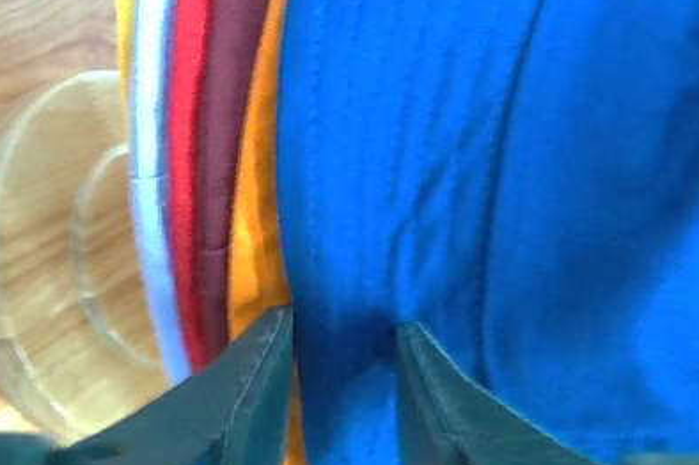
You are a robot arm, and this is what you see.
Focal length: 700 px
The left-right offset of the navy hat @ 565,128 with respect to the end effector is 5 centimetres to the right.
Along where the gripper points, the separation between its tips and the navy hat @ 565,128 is 3 centimetres.
